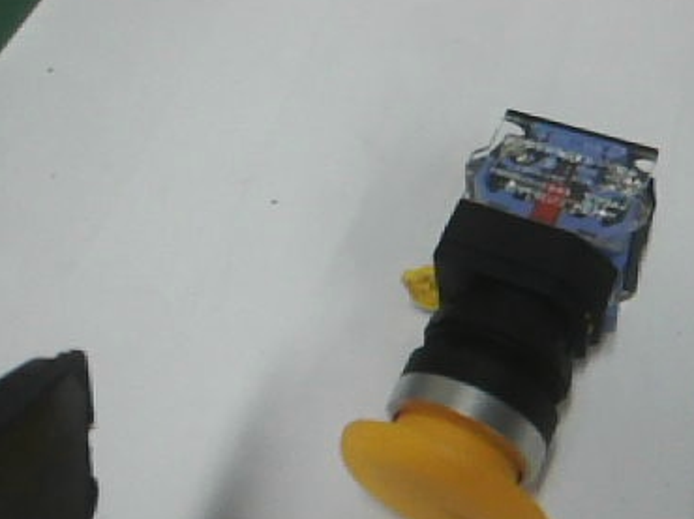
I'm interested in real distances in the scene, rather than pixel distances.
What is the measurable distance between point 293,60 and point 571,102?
0.074 meters

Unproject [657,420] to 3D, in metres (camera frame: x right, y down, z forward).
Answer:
(0.061, 0.032, 0.181)

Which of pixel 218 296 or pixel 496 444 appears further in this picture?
pixel 218 296

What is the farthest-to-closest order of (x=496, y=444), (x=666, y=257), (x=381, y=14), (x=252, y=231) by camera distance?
1. (x=381, y=14)
2. (x=252, y=231)
3. (x=666, y=257)
4. (x=496, y=444)

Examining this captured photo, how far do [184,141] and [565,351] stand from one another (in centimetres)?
11.7

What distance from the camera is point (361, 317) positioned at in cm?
20.4

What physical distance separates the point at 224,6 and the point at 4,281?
0.308 feet

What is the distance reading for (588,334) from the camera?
175 mm

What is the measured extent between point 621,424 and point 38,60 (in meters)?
0.182

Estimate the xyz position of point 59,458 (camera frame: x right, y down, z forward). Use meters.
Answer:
(-0.029, 0.020, 0.099)

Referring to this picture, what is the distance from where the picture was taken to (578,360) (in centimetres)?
19.0

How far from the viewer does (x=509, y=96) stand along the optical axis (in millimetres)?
224

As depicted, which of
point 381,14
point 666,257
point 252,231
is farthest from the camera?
point 381,14

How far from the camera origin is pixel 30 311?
0.723 feet

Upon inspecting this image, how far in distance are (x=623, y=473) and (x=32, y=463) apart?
0.120 meters

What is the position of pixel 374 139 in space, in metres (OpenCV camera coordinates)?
(0.007, -0.030, 0.226)

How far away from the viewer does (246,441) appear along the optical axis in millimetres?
195

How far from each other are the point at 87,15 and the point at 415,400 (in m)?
0.166

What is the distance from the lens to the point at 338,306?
0.676ft

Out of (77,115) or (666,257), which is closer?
(666,257)

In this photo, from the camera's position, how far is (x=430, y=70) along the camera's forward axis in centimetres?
23.3

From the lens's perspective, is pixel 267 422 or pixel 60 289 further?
pixel 60 289

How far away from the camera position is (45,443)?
0.316 ft
